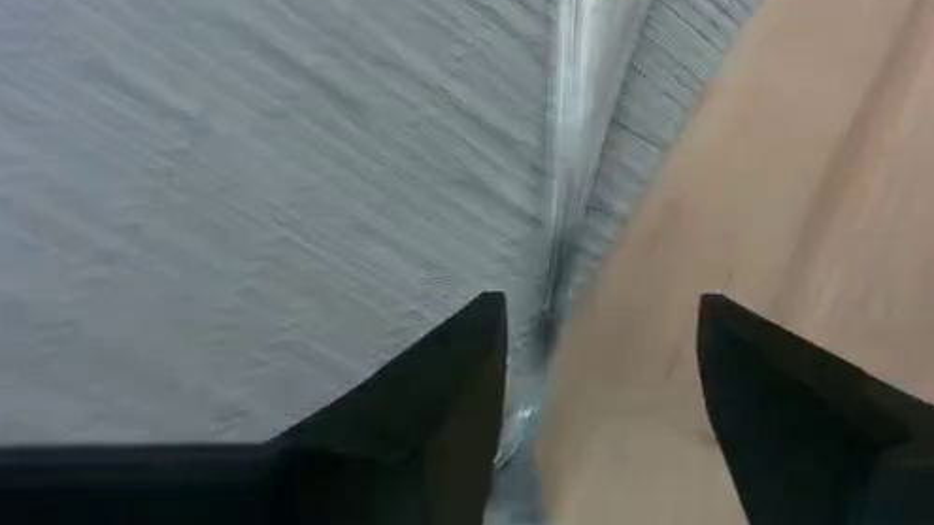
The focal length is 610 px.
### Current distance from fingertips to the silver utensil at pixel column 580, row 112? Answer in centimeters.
4.8 centimeters in a straight line.

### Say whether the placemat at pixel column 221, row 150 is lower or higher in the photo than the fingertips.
The placemat at pixel column 221, row 150 is higher in the photo.

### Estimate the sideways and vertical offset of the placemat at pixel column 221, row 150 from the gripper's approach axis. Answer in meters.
Move the gripper 0.071 meters to the left and 0.027 meters up.

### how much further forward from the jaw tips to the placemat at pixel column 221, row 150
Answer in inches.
0.6 inches or so.

